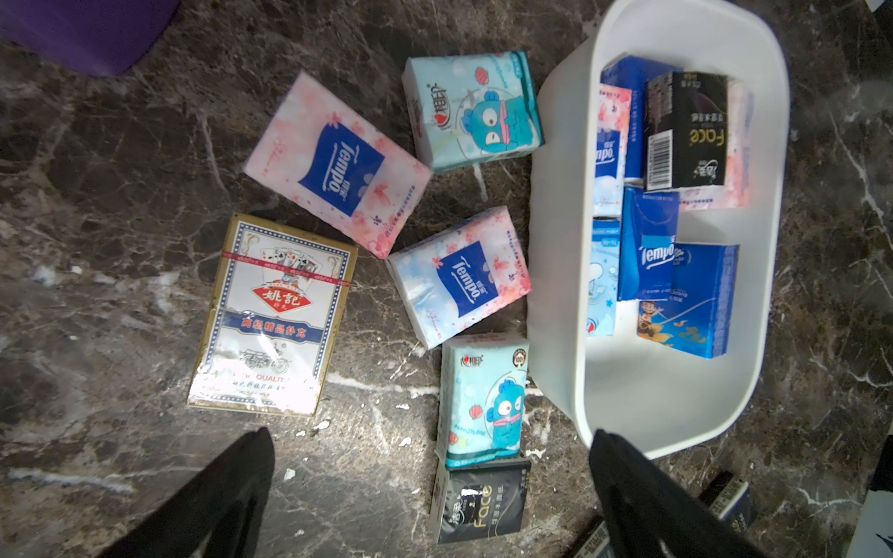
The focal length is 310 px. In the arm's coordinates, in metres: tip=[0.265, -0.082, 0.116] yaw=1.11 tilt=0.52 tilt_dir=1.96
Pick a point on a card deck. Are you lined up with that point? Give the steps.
Card deck: at (276, 314)
Going straight down, the gripper lands at: (378, 346)
Gap right in the picture ≈ -0.053 m
Gap up in the picture ≈ 0.026 m
Picture right, in the arm's axes = (cos(yaw), sin(yaw)) = (cos(1.11), sin(1.11)) = (0.445, 0.896)
Picture up, in the arm's axes = (-sin(yaw), cos(yaw)) = (-0.896, 0.445)
Move = gap right · picture right + gap up · picture up = -0.053 · (0.445, 0.896) + 0.026 · (-0.896, 0.445) = (-0.047, -0.036) m
New position = tip + move = (0.265, -0.082) + (-0.047, -0.036) = (0.218, -0.118) m
Length of the move = √((-0.047)² + (-0.036)²) = 0.059 m
Lined up (within 0.02 m)? 0.059 ≥ 0.02, so no
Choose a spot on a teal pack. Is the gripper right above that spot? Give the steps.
Teal pack: at (483, 395)
Going straight down, the gripper lands at: (378, 346)
Gap right in the picture ≈ 0.055 m
Gap up in the picture ≈ -0.026 m
Picture right, in the arm's axes = (cos(yaw), sin(yaw)) = (cos(1.11), sin(1.11)) = (0.445, 0.896)
Picture up, in the arm's axes = (-sin(yaw), cos(yaw)) = (-0.896, 0.445)
Move = gap right · picture right + gap up · picture up = 0.055 · (0.445, 0.896) + (-0.026) · (-0.896, 0.445) = (0.048, 0.038) m
New position = tip + move = (0.265, -0.082) + (0.048, 0.038) = (0.313, -0.044) m
Length of the move = √(0.048² + 0.038²) = 0.061 m
Lined up (within 0.02 m)? 0.061 ≥ 0.02, so no
